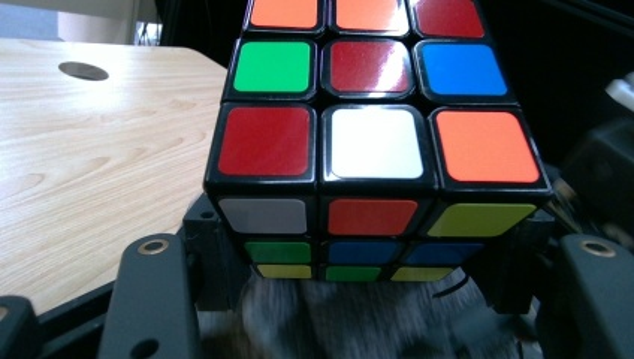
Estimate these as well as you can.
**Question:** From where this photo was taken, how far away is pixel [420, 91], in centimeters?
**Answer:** 6.6 centimeters.

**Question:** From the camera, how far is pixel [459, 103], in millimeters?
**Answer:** 65 millimeters.

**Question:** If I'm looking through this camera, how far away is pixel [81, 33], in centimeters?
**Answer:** 154.1 centimeters.

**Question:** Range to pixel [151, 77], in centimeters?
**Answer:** 44.9 centimeters.

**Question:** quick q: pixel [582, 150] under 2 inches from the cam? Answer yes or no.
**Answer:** No.

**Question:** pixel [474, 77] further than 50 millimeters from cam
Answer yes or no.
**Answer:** Yes.

